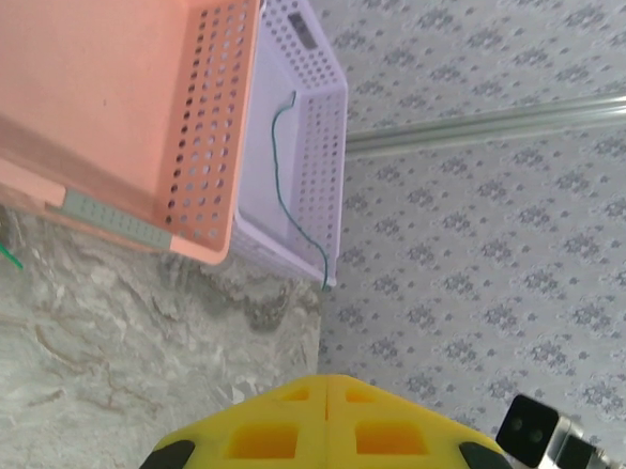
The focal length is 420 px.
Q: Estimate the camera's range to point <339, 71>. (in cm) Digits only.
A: 64.1
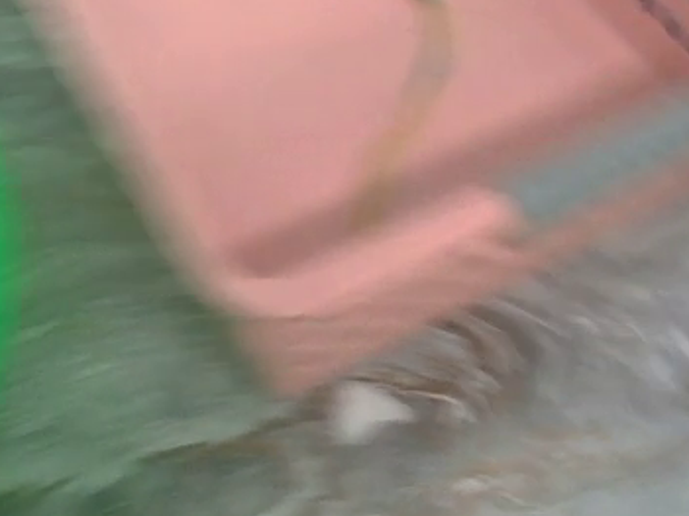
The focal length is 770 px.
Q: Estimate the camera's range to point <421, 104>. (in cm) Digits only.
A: 28.6
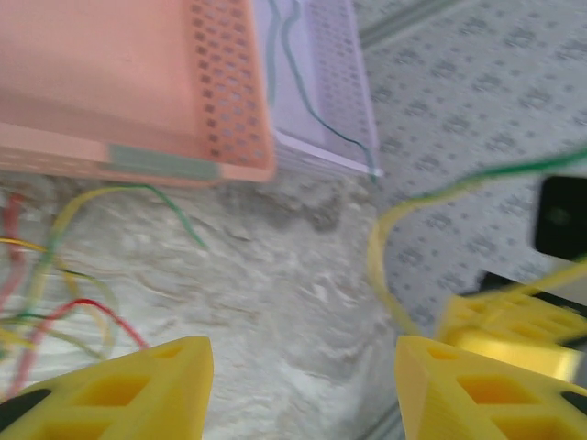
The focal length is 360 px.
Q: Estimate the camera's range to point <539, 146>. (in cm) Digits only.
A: 59.9
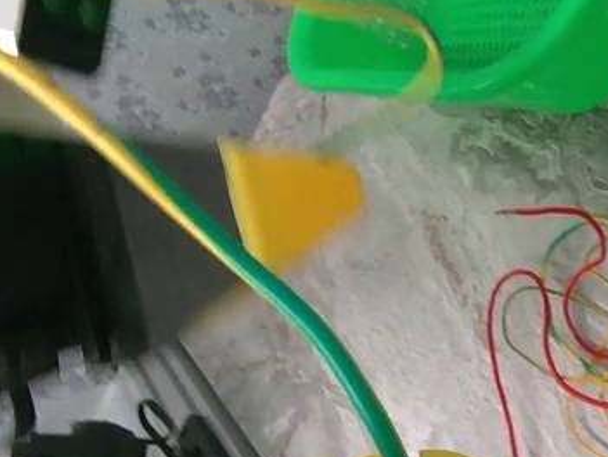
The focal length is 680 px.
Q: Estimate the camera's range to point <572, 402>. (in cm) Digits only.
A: 31.7
